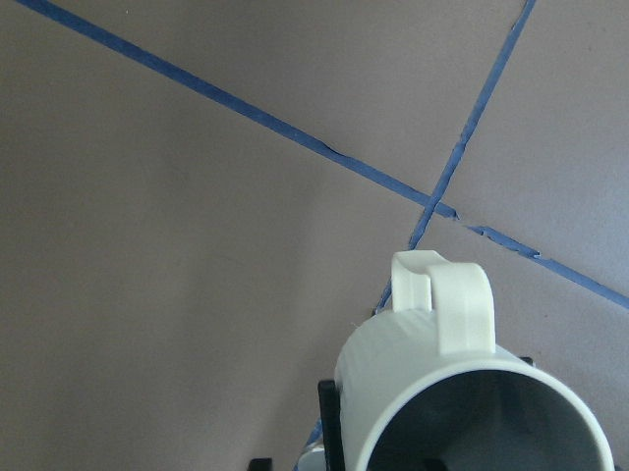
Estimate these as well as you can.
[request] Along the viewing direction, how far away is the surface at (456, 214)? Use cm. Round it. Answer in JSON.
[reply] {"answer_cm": 41}
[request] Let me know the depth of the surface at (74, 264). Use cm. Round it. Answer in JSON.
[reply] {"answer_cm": 35}
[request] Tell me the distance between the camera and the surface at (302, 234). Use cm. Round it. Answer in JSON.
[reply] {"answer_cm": 38}
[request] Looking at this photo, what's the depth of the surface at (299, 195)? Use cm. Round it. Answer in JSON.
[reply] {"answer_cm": 38}
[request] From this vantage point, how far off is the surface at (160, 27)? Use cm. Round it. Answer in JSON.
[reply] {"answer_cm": 33}
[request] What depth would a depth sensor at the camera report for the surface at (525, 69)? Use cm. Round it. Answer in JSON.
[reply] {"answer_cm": 40}
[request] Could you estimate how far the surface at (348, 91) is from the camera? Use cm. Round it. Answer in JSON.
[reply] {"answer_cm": 37}
